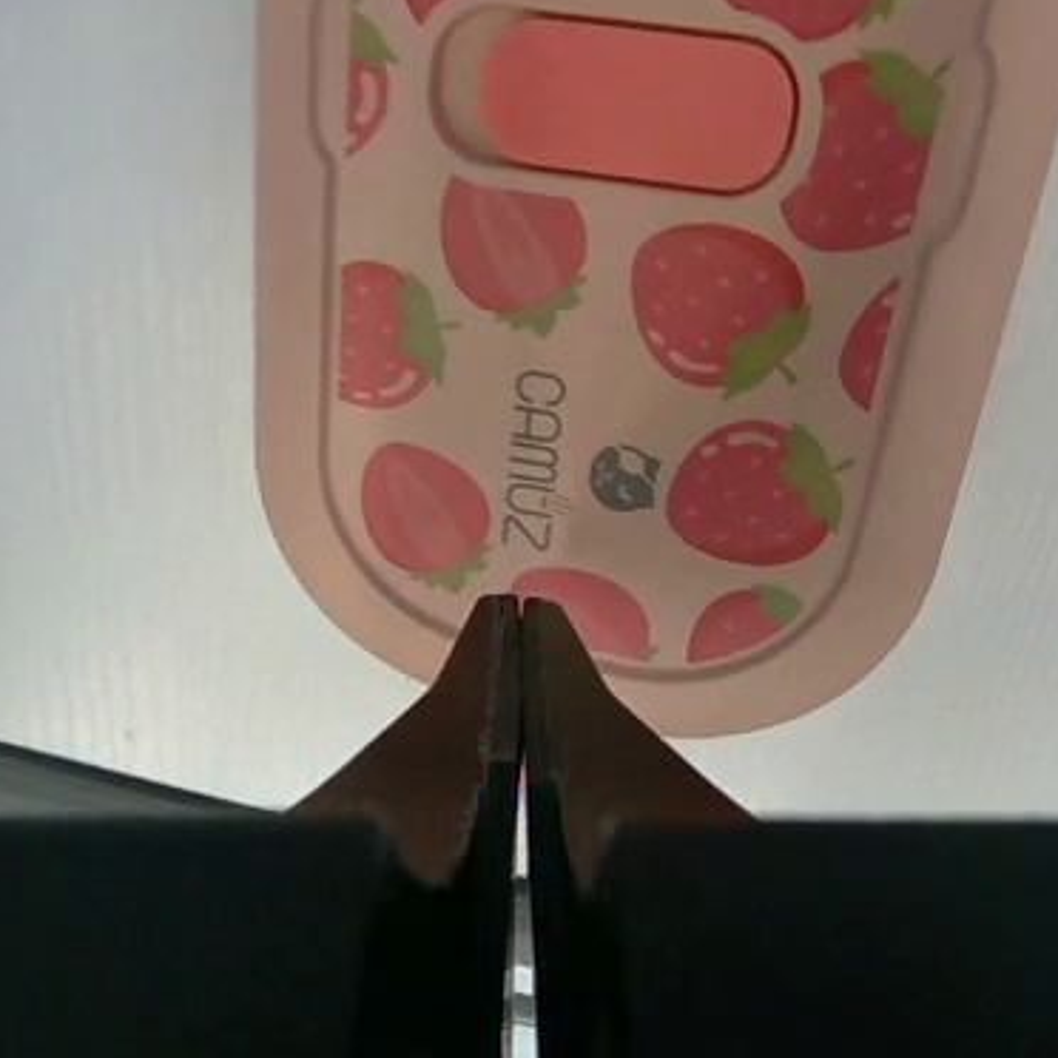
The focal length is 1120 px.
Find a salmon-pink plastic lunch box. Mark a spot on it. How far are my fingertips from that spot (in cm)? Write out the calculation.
Where the fingertips would meet: at (521, 627), depth ≈ 14.9 cm
Salmon-pink plastic lunch box: at (666, 86), depth ≈ 13.7 cm
Ahead = object depth - fingertip depth = 13.7 - 14.9 = -1.2 cm
Right of the fingertips ≈ 1.8 cm
Down from the fingertips ≈ -6.8 cm
Total distance = sqrt(ahead^2 + right^2 + down^2) = sqrt((-1.2)^2 + 1.8^2 + (-6.8)^2) = 7.1 cm
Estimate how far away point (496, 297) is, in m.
0.15
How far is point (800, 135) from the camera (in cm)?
13.7
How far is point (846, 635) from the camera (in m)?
0.16
